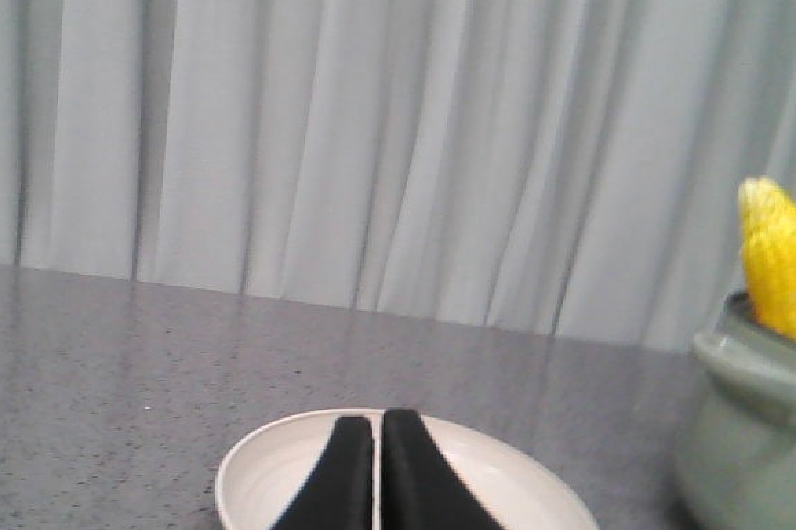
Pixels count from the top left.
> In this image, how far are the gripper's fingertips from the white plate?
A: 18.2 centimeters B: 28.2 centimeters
B
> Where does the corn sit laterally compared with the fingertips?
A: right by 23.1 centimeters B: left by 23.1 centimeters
A
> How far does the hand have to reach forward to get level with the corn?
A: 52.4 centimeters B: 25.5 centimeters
B
